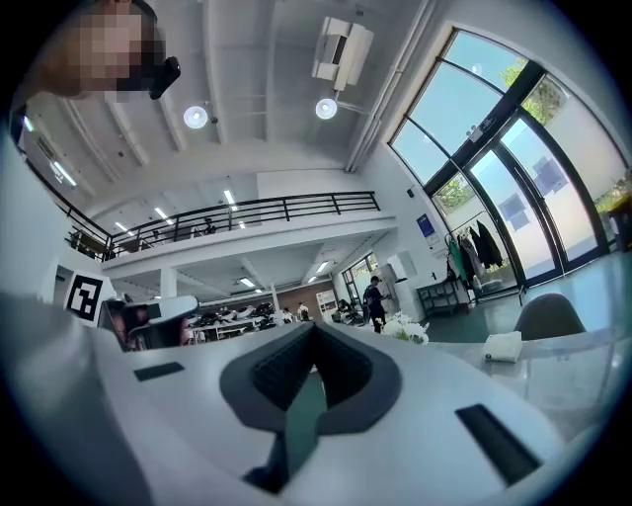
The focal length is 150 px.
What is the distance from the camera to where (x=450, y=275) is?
89.58 inches

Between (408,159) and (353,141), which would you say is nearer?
(408,159)

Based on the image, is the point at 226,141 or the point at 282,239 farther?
the point at 226,141

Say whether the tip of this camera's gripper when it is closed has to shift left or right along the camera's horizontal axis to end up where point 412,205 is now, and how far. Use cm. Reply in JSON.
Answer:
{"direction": "right", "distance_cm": 234.0}

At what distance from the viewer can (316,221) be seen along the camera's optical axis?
3.246 m

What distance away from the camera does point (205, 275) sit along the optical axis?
3.916 metres

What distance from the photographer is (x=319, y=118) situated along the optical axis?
3665 millimetres

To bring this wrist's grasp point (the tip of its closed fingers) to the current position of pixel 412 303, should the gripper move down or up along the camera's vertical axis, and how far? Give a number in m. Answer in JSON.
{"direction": "down", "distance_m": 1.235}

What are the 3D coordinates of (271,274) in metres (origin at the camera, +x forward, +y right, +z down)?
(5.452, -1.675, 0.968)

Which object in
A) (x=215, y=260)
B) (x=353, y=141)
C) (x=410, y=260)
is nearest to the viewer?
(x=215, y=260)

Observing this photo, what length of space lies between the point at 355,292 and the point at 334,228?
4825 mm

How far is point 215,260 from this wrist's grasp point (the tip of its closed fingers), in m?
3.284

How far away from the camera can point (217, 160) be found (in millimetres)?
3775

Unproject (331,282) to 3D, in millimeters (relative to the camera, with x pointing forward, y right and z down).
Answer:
(7722, 838, 1772)

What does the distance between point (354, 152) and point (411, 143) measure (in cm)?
165.2

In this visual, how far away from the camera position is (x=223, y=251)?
2690 millimetres

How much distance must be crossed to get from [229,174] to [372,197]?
4393 millimetres

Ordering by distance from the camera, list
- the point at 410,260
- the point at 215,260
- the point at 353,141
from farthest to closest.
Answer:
the point at 353,141 → the point at 410,260 → the point at 215,260

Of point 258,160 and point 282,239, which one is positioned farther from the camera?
point 258,160

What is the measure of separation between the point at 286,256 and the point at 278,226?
137.3 centimetres

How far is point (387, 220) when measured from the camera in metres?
3.733

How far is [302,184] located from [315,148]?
5.292ft

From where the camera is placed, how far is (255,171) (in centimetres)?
394.5

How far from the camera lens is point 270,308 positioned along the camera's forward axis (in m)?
2.677

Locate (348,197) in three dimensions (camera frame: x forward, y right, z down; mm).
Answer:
(4101, 938, -1479)

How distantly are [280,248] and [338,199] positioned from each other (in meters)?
2.093

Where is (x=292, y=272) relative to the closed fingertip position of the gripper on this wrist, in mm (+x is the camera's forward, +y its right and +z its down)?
(5819, -907, 902)
